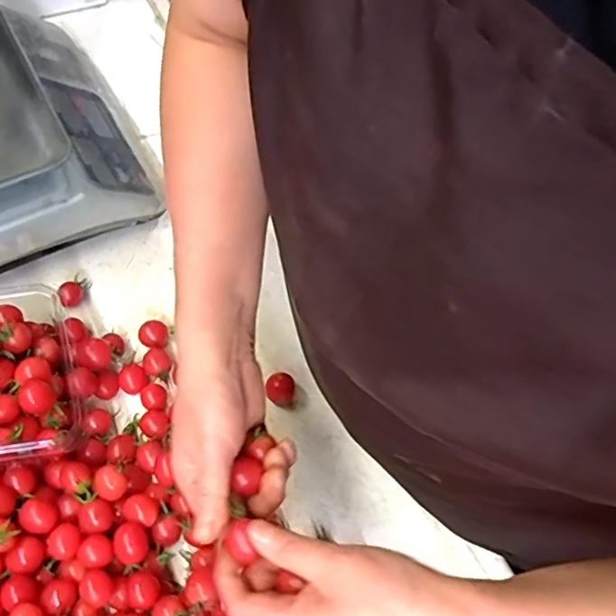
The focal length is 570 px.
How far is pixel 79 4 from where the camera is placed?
2.578 ft

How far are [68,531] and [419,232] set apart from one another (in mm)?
367

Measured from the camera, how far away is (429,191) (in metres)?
0.239

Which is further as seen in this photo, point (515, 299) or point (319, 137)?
point (319, 137)

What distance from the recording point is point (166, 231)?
0.643 metres

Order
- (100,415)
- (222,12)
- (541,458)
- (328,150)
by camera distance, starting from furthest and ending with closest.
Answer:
(100,415)
(222,12)
(328,150)
(541,458)

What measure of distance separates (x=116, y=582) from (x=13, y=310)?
0.257 m

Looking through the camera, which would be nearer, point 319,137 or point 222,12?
point 319,137

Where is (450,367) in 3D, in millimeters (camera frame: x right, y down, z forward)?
(60, 27, 260)

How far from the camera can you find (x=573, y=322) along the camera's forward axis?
8.21 inches

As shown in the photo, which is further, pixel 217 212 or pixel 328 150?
pixel 217 212

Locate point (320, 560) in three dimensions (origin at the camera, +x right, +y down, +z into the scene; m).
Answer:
(0.006, 0.143, 0.313)

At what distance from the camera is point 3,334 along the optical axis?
1.477ft

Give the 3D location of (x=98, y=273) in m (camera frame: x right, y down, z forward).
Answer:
(-0.226, -0.036, 0.595)

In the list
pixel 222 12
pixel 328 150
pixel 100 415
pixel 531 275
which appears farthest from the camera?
pixel 100 415

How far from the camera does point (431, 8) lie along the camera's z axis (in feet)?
0.691

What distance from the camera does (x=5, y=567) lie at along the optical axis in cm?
41.1

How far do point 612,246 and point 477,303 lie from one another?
5.3 centimetres

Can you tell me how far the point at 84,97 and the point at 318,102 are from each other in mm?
483

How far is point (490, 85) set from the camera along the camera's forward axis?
0.203 m

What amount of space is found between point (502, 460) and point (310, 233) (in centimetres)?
14.9

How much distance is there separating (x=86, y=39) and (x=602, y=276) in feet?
2.667

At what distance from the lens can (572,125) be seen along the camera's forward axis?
188mm
